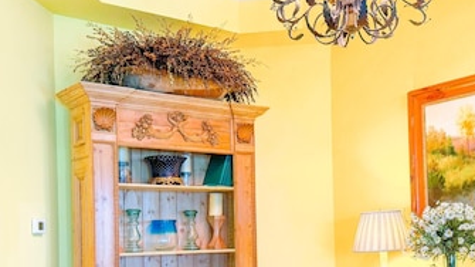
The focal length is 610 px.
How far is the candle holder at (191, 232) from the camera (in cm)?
402.7
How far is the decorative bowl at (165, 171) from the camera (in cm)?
382.6
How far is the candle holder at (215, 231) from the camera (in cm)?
408.2
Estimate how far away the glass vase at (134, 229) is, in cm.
378.7
